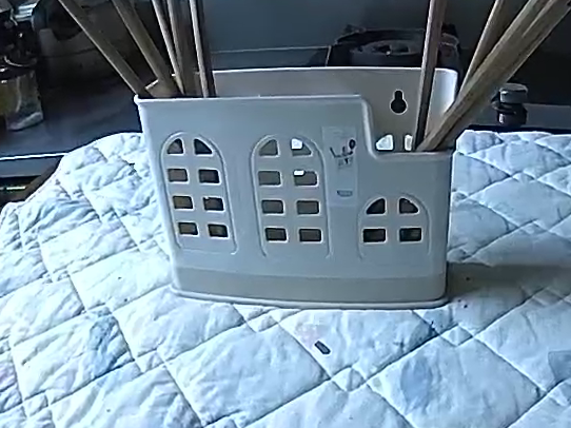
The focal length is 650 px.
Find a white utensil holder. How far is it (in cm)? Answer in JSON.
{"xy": [294, 192], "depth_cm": 38.2}
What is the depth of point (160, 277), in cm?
46.2
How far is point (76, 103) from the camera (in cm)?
95.7
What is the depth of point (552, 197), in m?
0.54
